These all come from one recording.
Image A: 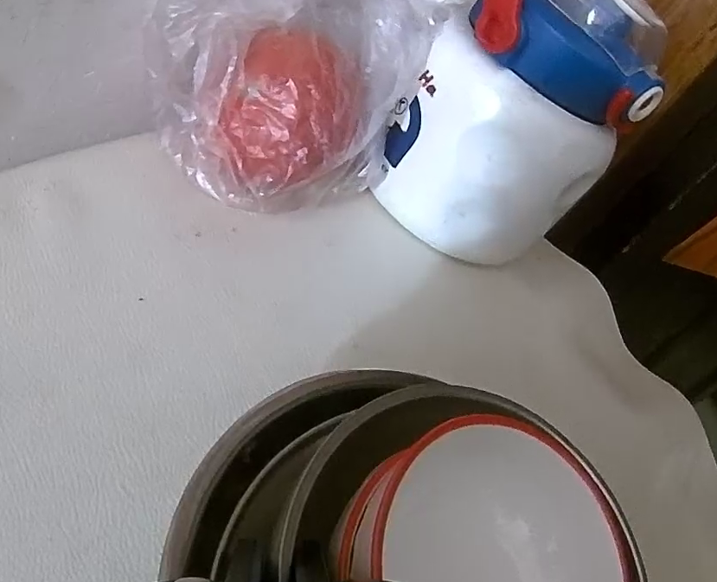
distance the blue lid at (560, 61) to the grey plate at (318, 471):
19.9 cm.
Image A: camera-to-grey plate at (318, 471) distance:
14.5 cm.
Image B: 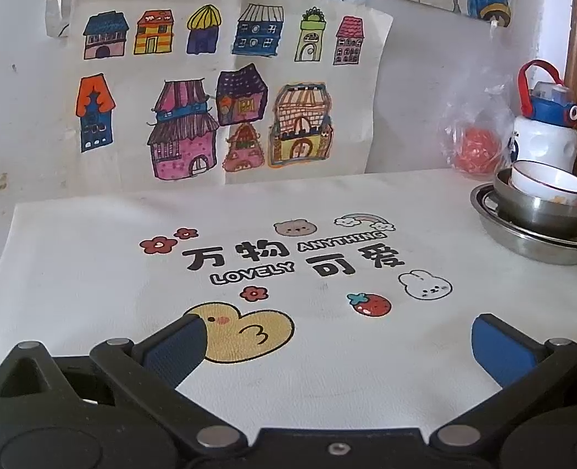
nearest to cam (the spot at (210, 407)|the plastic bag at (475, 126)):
The spot at (210, 407).
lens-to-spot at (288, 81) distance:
45.6 cm.
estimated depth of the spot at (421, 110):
53.9 cm.
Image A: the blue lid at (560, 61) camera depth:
25.2 cm.
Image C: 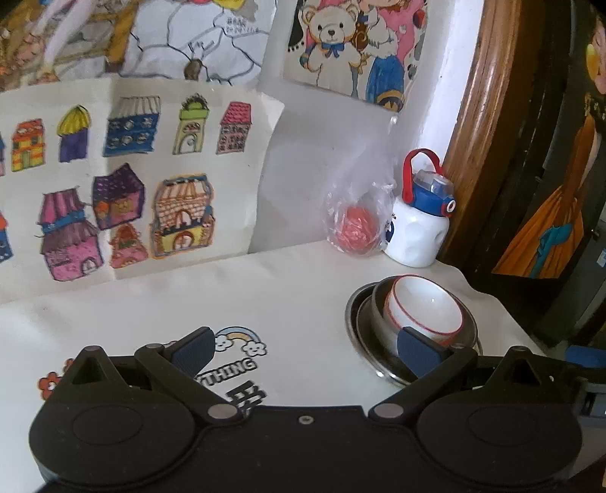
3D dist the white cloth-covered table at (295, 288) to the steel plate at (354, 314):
9.2 cm.
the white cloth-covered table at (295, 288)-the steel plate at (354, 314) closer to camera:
The steel plate.
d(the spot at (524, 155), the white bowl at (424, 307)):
56.4 cm.
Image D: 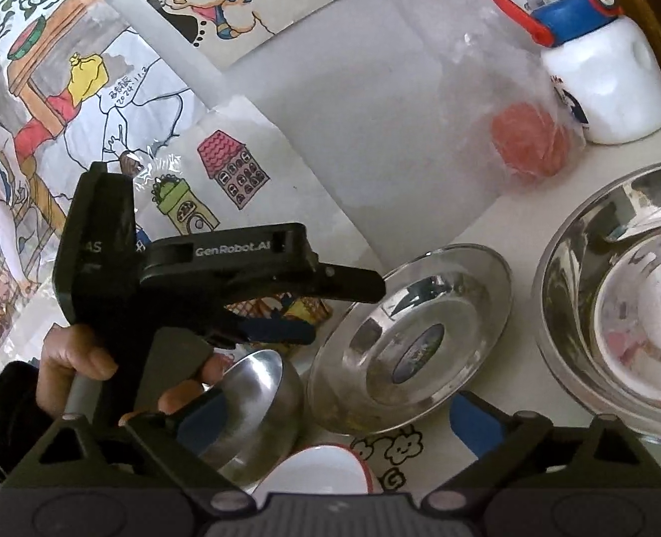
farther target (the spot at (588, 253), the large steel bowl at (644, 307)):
The spot at (588, 253).
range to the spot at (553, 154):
25.4 cm.
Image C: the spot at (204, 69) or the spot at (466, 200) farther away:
The spot at (466, 200).
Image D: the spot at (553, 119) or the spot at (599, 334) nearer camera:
The spot at (599, 334).
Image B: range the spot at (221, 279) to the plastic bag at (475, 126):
44.2 cm.
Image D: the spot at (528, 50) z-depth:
25.3 cm.
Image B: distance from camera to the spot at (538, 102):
48.7 cm.
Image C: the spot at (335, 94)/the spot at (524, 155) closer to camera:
The spot at (335, 94).
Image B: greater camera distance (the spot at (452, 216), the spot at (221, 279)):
The spot at (452, 216).
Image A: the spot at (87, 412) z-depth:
19.1 cm.
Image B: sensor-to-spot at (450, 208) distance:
44.3 cm.
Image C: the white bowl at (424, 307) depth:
27.5 cm.
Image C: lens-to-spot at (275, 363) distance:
25.8 cm.
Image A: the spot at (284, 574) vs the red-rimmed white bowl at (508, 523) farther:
The red-rimmed white bowl at (508, 523).
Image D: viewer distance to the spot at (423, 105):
30.2 cm.
